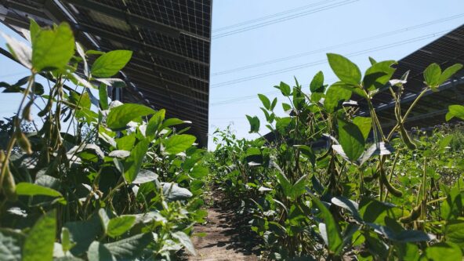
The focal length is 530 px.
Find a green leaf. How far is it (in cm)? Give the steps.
Pixel: (329, 228)
Edges: (313, 196), (338, 252)
Size in pixels = sqrt((338 - 313)^2 + (252 - 196)^2) = 61 px
Real size: about 9.9 cm
Depth = focal length * real size / size in pixels = 530 * 9.9 / 61 = 86.0 cm
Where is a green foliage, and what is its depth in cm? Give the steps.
Pixel: (110, 63)
Edges: (92, 73), (132, 52)
Size in pixels = sqrt((132 - 92)^2 + (73 - 52)^2) = 45 px
Real size: about 8.1 cm
Depth = focal length * real size / size in pixels = 530 * 8.1 / 45 = 95.4 cm
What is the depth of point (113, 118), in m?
0.99
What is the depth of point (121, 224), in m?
0.77
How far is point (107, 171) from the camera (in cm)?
114.8
